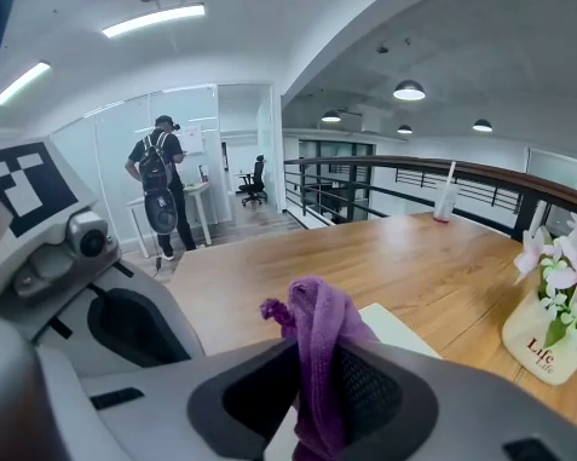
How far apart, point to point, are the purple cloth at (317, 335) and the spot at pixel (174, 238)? 3.60 metres.
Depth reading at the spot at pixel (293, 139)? 5.38 metres.
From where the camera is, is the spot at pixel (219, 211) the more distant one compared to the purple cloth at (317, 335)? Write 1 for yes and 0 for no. 1
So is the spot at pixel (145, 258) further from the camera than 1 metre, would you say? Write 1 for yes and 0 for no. 1
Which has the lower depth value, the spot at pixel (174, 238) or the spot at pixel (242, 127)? The spot at pixel (174, 238).
